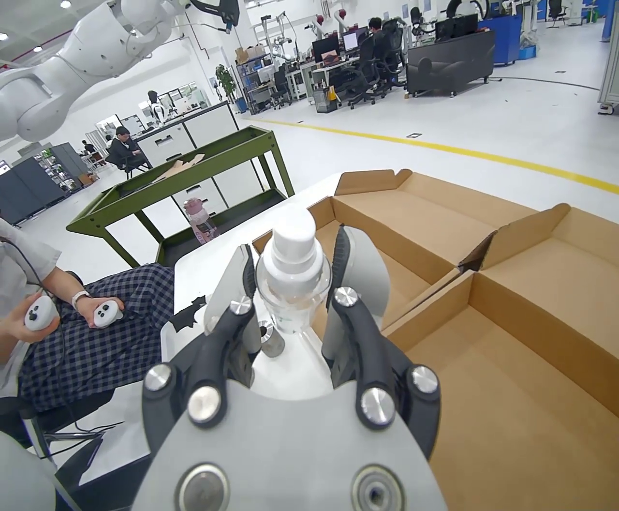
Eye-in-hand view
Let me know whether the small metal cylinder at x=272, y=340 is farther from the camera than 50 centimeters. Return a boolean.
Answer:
false
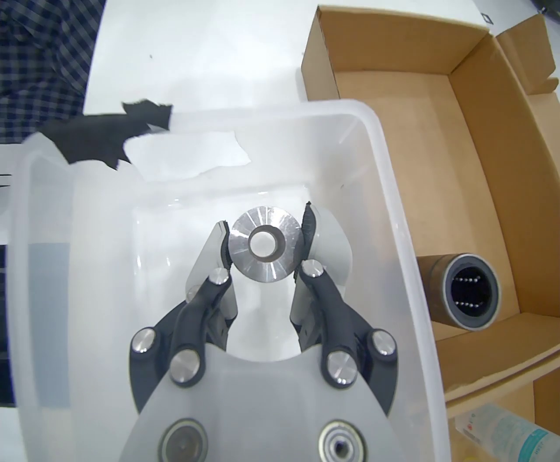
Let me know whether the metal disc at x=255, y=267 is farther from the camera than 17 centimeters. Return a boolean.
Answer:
false
